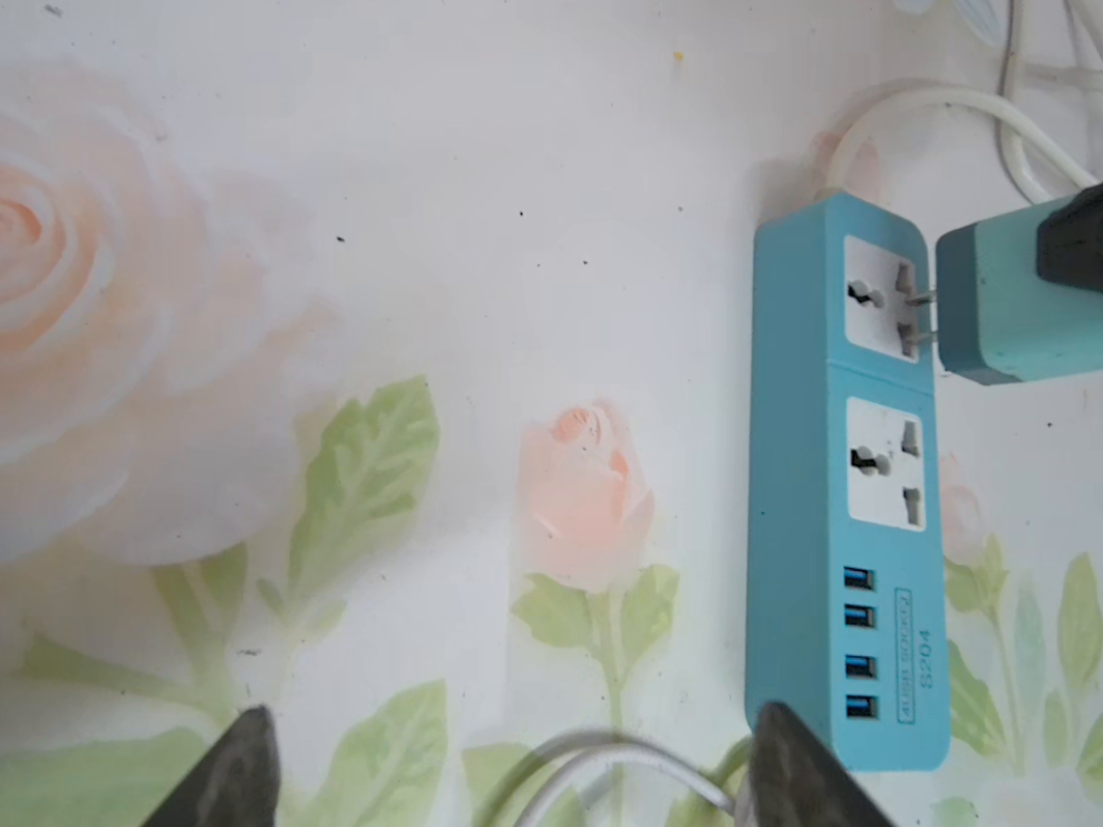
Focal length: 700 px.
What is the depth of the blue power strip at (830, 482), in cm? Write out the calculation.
Actual size: about 5.9 cm
Edges: (748, 482), (938, 482)
Size in the image = 938 - 748 = 190 px
Depth = focal length * actual size / size in the image = 700 * 5.9 / 190 = 21.7 cm
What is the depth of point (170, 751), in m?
0.147
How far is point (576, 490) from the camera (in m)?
0.200
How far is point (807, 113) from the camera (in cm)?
27.5
